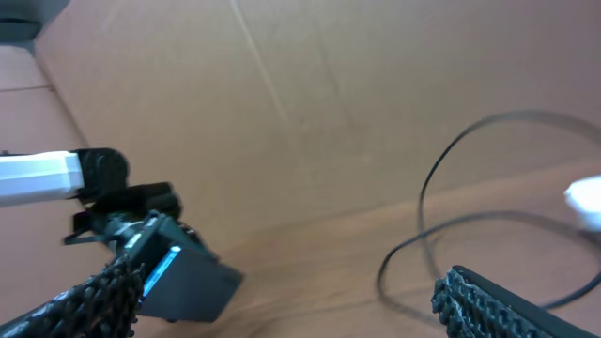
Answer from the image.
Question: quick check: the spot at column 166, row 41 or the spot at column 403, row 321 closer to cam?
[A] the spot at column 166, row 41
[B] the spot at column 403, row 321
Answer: [B]

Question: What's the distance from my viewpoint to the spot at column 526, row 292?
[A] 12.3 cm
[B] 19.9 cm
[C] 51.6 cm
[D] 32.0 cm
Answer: [D]

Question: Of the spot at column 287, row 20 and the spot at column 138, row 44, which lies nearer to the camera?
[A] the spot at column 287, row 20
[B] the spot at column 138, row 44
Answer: [A]

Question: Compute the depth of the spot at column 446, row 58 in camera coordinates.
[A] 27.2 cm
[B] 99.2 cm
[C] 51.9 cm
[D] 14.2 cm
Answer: [C]

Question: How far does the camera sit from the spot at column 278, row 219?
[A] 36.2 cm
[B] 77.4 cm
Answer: [B]

